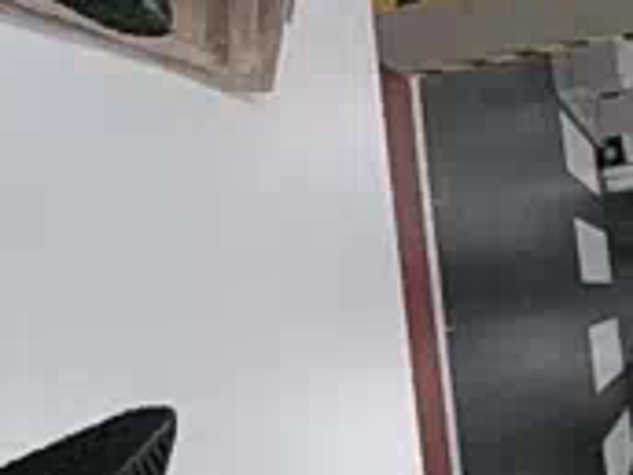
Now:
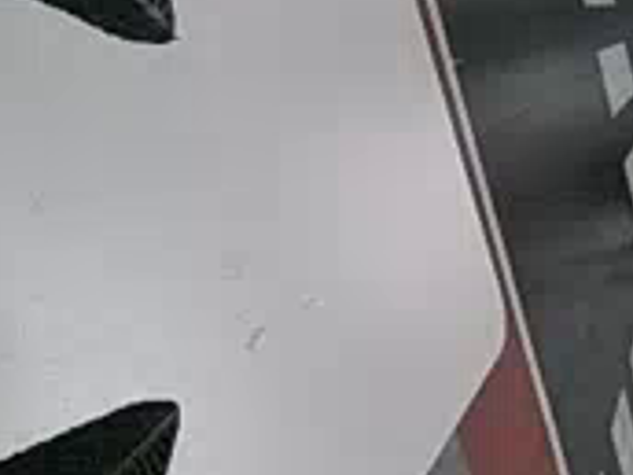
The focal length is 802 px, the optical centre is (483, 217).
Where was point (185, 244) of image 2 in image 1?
out of view
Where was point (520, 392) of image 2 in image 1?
out of view
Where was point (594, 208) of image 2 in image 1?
out of view
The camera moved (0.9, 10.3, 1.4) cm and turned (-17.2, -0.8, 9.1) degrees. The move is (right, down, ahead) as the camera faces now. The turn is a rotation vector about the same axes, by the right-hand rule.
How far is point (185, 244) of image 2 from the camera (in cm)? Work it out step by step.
Same point in image 1: out of view, so can't triangulate
Depth ≈ 33.1 cm
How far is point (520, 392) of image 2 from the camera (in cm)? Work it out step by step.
Same point in image 1: out of view, so can't triangulate
Depth ≈ 324.1 cm
